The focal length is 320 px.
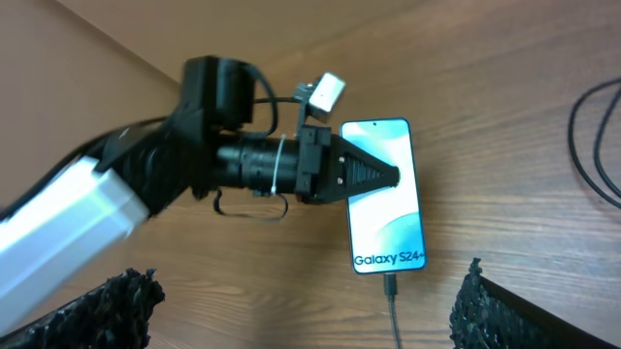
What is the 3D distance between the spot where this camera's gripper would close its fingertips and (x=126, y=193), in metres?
0.193

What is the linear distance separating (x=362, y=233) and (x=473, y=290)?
0.775 feet

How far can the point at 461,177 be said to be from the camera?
0.429 m

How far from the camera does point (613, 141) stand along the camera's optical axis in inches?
13.71

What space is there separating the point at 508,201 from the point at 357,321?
25.6cm

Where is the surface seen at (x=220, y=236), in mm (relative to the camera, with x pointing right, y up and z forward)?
(-186, -135, 673)

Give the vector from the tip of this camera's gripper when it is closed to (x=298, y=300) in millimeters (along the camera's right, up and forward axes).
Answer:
(-15, -172, 415)

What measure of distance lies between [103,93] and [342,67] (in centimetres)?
66.0

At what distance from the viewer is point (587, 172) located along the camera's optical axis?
0.351m

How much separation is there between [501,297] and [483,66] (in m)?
0.483

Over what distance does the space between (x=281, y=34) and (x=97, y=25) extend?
47.0cm

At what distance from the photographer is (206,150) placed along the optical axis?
0.932 feet

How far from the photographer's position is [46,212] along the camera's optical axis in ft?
0.683

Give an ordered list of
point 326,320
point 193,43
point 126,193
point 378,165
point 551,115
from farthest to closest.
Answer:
point 193,43
point 326,320
point 551,115
point 378,165
point 126,193

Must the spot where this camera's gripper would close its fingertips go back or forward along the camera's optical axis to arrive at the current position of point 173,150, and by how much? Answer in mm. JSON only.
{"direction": "forward", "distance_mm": 160}

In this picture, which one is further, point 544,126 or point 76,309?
point 544,126

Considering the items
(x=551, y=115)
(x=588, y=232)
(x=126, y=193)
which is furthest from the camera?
(x=551, y=115)

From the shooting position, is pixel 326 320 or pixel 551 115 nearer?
pixel 551 115

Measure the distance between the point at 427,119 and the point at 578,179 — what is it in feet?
0.665

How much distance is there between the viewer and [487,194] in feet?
1.321

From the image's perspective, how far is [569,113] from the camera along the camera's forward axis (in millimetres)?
381

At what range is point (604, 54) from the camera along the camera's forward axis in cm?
38.2

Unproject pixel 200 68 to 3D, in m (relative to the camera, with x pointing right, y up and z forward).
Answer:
(-0.096, 0.093, 0.280)

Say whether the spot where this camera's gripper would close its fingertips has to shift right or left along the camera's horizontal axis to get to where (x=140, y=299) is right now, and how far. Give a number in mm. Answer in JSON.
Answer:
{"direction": "left", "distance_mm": 47}

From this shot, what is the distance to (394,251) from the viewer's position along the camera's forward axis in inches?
12.18

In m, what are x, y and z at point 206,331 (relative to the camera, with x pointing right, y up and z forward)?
(-0.196, -0.305, 0.602)

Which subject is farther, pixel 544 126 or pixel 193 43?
pixel 193 43
